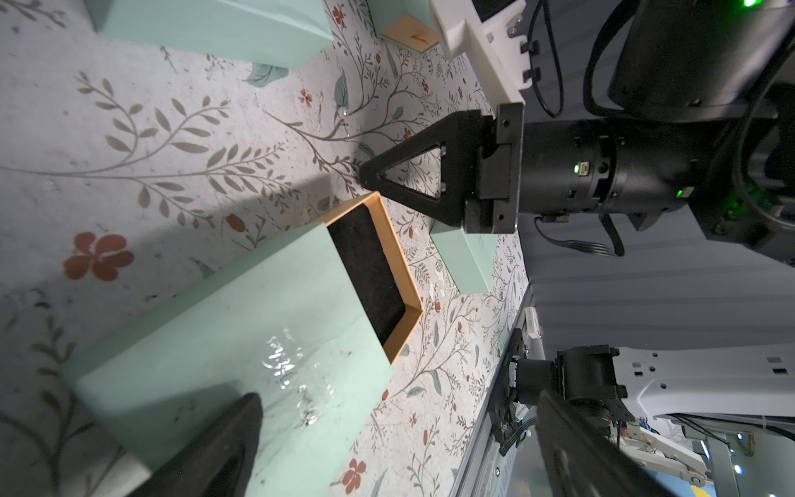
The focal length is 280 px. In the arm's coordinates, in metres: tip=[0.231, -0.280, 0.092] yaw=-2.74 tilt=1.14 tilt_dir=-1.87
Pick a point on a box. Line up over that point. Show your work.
Box: pixel (266, 32)
Spot straight below the gripper: (319, 393)
Error right in the picture ≈ -0.042 m
Error up in the picture ≈ 0.150 m
Picture right, in the arm's axes = (cos(yaw), sin(yaw)) = (cos(-2.74), sin(-2.74)) = (-0.920, -0.391)
Picture up, in the arm's axes = (-sin(yaw), cos(yaw)) = (0.391, -0.920)
Move = error right × picture right + error up × picture up = -0.042 × (-0.920, -0.391) + 0.150 × (0.391, -0.920) = (0.097, -0.122) m
New position = tip + move = (0.231, -0.280) + (0.097, -0.122) = (0.328, -0.402) m
Length of the move = √(0.097² + (-0.122)²) = 0.156 m
Lined up already (within 0.02 m)? 0.156 ≥ 0.02, so no
